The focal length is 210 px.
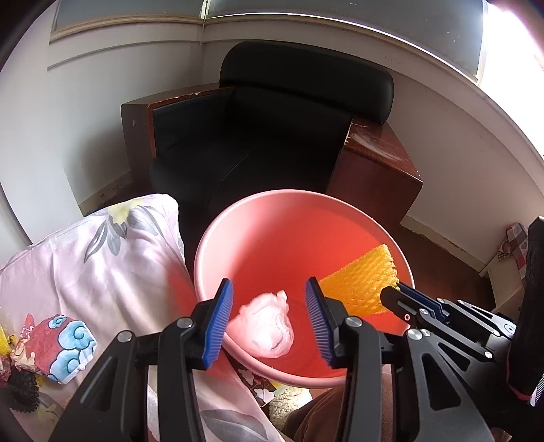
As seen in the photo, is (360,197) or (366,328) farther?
(360,197)

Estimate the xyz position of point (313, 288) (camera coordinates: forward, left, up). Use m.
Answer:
(0.106, -0.023, -0.030)

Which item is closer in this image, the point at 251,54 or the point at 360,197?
the point at 360,197

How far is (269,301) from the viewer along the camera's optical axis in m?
0.173

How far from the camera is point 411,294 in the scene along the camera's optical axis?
13.7 cm

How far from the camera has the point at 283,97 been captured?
2.464 ft

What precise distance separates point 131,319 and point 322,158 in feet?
2.505

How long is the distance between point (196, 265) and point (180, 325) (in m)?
0.096

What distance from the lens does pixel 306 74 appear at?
692 mm

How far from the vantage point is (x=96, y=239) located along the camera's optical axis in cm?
19.3

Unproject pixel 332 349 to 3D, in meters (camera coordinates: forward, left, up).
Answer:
(0.066, -0.023, -0.043)

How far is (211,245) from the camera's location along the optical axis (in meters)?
0.191

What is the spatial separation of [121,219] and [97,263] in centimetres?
6.6

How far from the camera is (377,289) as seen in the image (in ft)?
0.515

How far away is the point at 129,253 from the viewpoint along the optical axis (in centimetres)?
19.6

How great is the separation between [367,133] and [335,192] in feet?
0.786

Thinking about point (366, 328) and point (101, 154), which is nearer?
point (366, 328)

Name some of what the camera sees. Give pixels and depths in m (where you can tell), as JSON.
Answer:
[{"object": "pink floral pillow", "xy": [102, 258], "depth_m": 0.183}, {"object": "crumpled white plastic bag", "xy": [269, 329]}, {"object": "black armchair", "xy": [272, 136], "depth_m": 0.813}, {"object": "pink basin", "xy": [217, 245], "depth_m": 0.205}]
